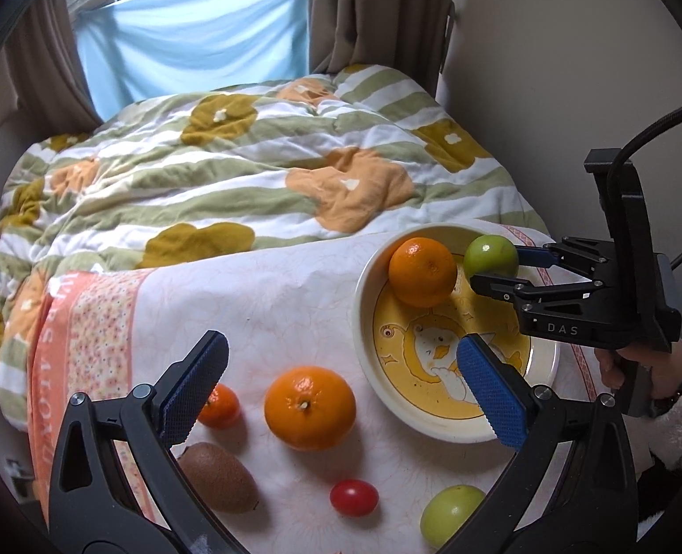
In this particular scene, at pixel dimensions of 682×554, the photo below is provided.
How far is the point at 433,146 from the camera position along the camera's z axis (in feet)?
2.188

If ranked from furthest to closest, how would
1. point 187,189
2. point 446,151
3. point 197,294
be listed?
1. point 446,151
2. point 187,189
3. point 197,294

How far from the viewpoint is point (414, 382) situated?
198mm

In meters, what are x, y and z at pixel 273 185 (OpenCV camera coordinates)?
(-0.144, -0.193, 0.541)

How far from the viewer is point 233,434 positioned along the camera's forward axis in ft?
0.567

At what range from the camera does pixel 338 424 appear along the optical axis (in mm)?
150

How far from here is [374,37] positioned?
2.350ft

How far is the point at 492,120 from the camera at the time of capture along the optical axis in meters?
0.789

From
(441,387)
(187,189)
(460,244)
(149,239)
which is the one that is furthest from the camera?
(187,189)

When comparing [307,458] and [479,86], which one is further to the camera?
[479,86]

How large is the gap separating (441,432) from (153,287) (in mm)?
286

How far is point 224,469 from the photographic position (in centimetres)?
13.1

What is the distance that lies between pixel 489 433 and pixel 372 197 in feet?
1.590

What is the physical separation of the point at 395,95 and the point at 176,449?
3.305 feet

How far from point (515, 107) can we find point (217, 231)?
0.994 metres

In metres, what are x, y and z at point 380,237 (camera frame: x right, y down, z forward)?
(0.044, -0.043, 0.295)

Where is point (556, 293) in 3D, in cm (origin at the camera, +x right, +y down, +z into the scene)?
(14.1, 1.4, 13.7)

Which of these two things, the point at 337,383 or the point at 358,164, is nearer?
the point at 337,383

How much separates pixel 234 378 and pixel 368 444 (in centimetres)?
11.7

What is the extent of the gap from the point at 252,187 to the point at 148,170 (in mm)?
333

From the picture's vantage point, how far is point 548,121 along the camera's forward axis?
21.65 inches

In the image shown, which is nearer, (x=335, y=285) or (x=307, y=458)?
(x=307, y=458)

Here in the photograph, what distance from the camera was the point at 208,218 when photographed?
19.84 inches
